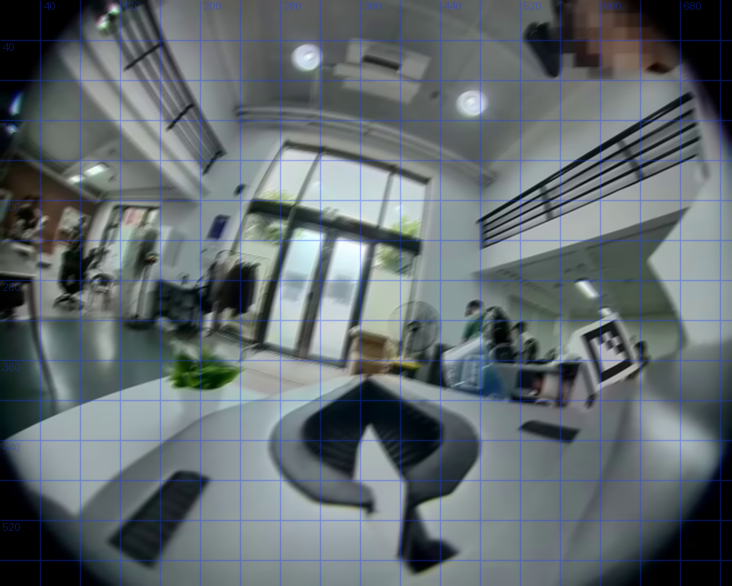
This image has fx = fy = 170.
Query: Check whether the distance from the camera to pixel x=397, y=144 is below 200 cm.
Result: Nope
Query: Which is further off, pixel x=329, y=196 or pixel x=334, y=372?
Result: Pixel x=329, y=196
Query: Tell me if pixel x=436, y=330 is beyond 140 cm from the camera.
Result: Yep
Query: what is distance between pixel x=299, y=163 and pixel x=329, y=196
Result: 117 cm
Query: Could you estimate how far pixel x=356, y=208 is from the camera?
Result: 319 cm
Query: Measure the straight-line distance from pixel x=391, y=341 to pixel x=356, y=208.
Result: 260 cm
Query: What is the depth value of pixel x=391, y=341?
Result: 297 cm
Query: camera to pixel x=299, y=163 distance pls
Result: 310 cm
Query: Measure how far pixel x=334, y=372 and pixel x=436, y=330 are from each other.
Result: 183 cm
